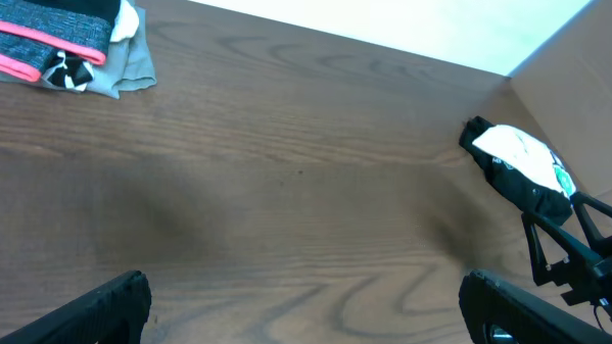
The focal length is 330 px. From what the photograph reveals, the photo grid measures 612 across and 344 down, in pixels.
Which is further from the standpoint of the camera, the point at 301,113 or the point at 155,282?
the point at 301,113

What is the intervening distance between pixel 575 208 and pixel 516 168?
238 millimetres

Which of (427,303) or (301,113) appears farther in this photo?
(301,113)

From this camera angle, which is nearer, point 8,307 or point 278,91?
point 8,307

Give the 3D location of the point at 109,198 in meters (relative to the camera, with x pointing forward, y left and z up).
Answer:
(0.359, 0.214, -0.029)

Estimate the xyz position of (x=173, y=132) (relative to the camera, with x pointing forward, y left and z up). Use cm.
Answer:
(43.5, 17.5, 5.2)

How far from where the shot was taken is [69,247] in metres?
0.32

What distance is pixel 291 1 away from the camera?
64.7 cm

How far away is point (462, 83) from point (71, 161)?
2.854ft

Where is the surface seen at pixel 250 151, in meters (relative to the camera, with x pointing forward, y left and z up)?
(0.471, 0.078, 0.029)

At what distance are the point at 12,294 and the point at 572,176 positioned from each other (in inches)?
42.90

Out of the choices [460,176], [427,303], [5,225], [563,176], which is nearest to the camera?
[5,225]

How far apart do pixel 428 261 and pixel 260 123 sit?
1.080 ft

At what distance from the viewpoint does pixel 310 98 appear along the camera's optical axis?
0.58m

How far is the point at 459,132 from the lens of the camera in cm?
72.9

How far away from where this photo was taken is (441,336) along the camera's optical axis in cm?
43.8

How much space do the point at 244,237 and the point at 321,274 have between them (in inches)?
4.16

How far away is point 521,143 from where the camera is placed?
69.2 centimetres

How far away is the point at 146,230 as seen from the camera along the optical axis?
357mm

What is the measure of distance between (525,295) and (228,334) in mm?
324

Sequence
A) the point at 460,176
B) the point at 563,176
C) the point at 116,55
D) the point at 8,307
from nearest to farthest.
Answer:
the point at 8,307 < the point at 116,55 < the point at 460,176 < the point at 563,176

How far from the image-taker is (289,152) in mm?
499

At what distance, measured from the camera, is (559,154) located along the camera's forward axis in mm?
882
